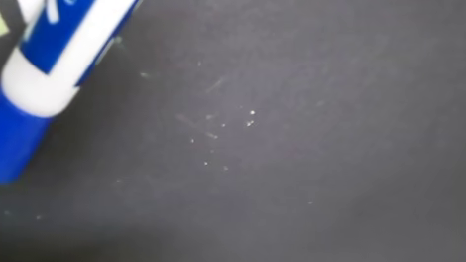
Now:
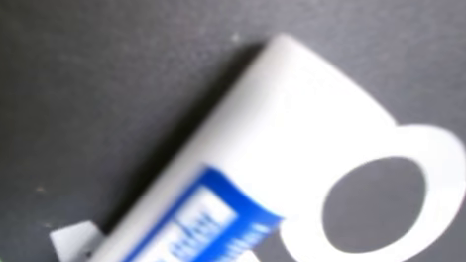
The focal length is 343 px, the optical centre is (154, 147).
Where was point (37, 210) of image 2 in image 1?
out of view
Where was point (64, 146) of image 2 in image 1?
out of view
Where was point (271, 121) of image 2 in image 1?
out of view
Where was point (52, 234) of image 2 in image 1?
out of view
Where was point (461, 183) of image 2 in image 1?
out of view
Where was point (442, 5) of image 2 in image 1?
out of view
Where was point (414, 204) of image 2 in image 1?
out of view
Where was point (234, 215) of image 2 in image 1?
out of view
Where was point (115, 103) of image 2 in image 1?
out of view
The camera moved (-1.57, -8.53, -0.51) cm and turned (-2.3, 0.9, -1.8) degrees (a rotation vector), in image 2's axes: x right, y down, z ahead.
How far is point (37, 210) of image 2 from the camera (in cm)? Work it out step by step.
Same point in image 1: out of view, so can't triangulate
Estimated depth ≈ 6.5 cm
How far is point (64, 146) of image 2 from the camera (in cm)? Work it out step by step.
Same point in image 1: out of view, so can't triangulate
Estimated depth ≈ 5.7 cm
